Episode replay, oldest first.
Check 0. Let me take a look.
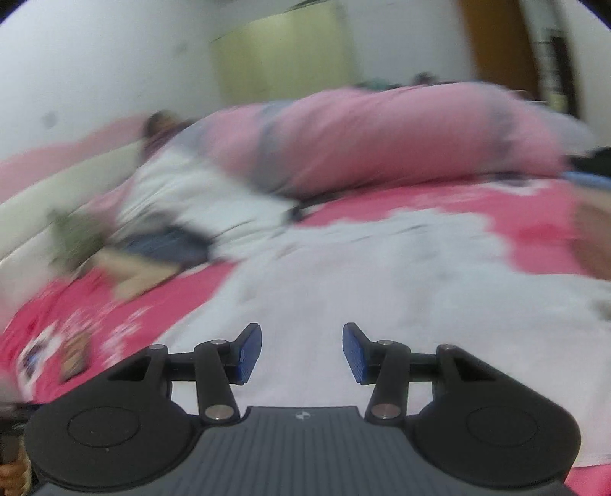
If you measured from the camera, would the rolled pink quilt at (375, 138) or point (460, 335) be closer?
point (460, 335)

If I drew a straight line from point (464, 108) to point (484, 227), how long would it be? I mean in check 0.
approximately 0.340 metres

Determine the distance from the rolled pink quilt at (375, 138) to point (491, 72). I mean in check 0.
approximately 1.795 metres

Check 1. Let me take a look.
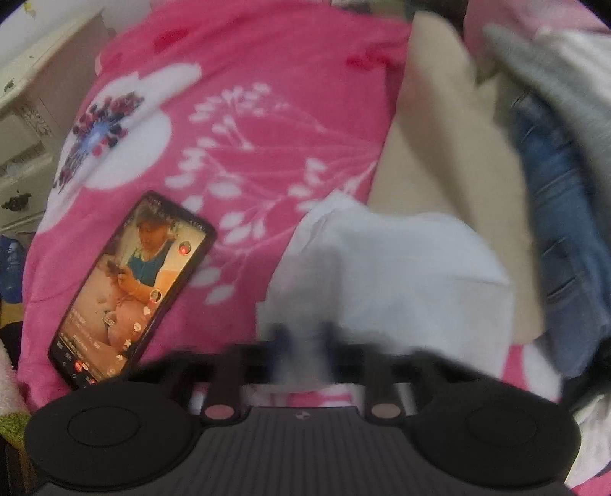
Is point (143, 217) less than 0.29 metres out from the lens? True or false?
true

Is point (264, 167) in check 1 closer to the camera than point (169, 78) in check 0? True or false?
true

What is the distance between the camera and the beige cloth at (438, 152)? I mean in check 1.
approximately 0.163 metres

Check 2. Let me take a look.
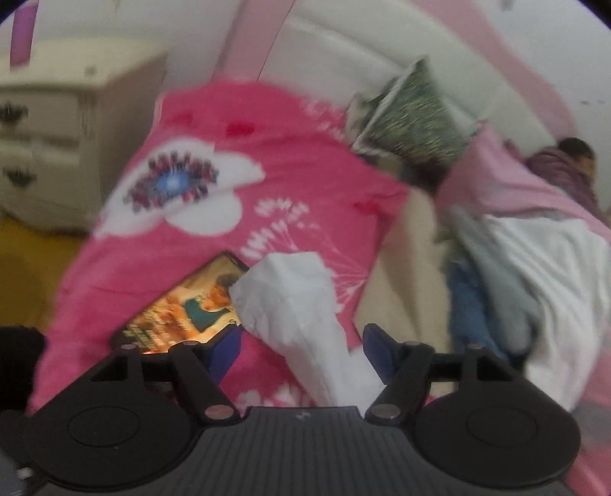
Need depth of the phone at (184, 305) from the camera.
approximately 0.239 metres

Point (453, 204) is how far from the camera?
approximately 0.452 metres

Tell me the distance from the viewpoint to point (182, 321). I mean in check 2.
approximately 0.230 metres

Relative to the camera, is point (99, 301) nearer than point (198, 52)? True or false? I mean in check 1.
true

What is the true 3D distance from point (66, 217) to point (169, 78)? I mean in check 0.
approximately 1.237 metres

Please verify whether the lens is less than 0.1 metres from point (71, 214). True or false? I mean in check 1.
false

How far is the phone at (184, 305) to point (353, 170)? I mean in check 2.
approximately 0.404 metres

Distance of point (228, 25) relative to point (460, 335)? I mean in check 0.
approximately 2.913 metres

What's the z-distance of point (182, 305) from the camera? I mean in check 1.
approximately 0.165 metres

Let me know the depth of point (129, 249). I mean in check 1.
approximately 0.174 metres

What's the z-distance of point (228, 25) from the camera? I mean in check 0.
approximately 1.892 metres

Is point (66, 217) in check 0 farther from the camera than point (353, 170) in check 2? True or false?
true

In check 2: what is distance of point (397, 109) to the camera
approximately 0.524 metres

